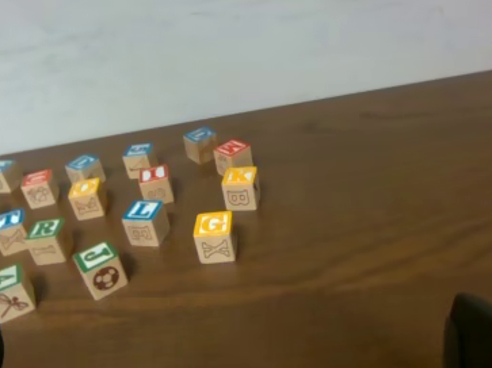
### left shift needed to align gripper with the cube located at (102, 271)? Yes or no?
Yes.

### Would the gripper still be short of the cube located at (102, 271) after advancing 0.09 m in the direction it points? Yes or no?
Yes.

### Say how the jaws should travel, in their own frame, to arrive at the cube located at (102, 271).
Left 0.088 m; down 0.135 m; forward 0.211 m.

